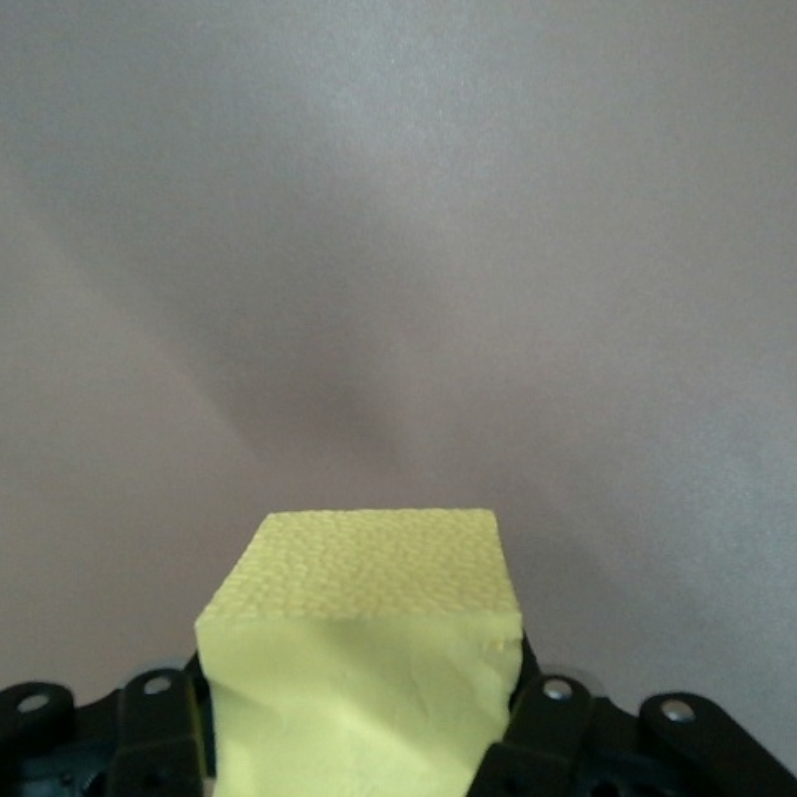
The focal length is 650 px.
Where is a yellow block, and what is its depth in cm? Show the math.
Position in the image: (361, 631)
Endpoints: (200, 653), (520, 653)
Size in the image = 520 - 200 = 320 px
Real size ≈ 5.9 cm
Distance from the camera = focal length * real size / size in the image = 650 * 5.9 / 320 = 12.0 cm
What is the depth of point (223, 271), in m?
0.28
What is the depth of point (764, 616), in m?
0.28
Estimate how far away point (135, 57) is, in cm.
26.5
